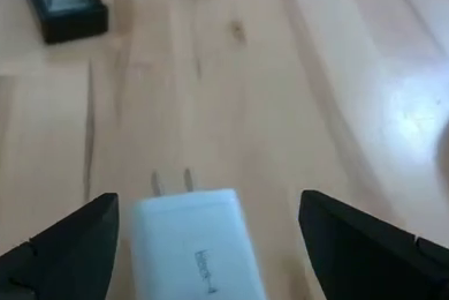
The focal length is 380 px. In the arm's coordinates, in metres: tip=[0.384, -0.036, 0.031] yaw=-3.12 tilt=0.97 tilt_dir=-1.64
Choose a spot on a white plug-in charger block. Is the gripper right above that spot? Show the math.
White plug-in charger block: at (199, 267)
Where the gripper would land: (208, 234)
Gap right in the picture ≈ -0.003 m
Gap up in the picture ≈ -0.010 m
Picture right, in the arm's axes = (cos(yaw), sin(yaw)) = (cos(-3.12), sin(-3.12)) = (-1.000, -0.022)
Picture up, in the arm's axes = (-sin(yaw), cos(yaw)) = (0.022, -1.000)
Move = gap right × picture right + gap up × picture up = -0.003 × (-1.000, -0.022) + (-0.010) × (0.022, -1.000) = (0.003, 0.010) m
Goal = tip + move = (0.384, -0.036) + (0.003, 0.010) = (0.387, -0.026) m
Distance to move = √(0.003² + 0.010²) = 0.010 m
Lined up (within 0.02 m)? 0.010 < 0.02, so yes
